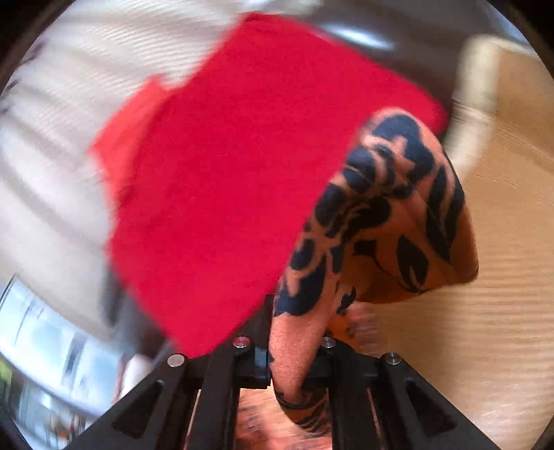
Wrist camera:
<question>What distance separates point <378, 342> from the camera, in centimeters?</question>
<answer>17.2</answer>
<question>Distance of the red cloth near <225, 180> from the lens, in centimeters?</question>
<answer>26.9</answer>
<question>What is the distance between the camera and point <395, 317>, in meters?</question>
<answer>0.171</answer>
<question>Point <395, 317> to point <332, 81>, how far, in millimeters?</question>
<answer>298</answer>
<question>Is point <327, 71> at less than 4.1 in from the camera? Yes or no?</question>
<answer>no</answer>
